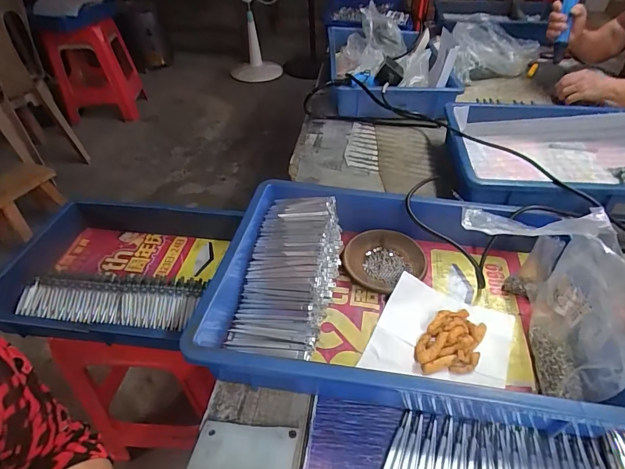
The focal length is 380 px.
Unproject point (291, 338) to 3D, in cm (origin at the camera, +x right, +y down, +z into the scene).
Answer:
(-2.2, 11.6, 42.9)

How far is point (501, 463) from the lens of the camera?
348 millimetres

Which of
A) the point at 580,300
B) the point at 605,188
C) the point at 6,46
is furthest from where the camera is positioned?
the point at 6,46

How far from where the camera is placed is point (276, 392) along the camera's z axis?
413mm

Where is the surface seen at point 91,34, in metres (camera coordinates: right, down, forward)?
(-0.944, -0.859, 1.728)

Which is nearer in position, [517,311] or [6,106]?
[517,311]

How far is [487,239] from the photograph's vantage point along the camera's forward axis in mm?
537

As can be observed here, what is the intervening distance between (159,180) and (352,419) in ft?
5.12

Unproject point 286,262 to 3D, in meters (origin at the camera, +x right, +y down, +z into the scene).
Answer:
(-0.030, 0.035, 0.473)

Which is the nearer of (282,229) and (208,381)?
(282,229)

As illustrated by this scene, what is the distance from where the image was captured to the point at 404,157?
2.407ft

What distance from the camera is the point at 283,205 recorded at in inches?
21.26

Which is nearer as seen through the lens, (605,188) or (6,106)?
(605,188)

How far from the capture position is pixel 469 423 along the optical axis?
0.38 m

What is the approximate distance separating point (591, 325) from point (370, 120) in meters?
0.60

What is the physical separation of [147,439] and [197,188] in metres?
1.02

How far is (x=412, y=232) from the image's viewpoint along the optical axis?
55.3 cm

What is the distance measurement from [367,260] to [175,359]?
39.1cm

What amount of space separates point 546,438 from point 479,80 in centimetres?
88.5

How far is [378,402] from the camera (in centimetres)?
39.8

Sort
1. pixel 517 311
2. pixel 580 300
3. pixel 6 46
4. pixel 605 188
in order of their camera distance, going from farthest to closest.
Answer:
pixel 6 46 > pixel 605 188 > pixel 517 311 > pixel 580 300

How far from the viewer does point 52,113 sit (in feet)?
5.37

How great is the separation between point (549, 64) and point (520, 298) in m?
0.96
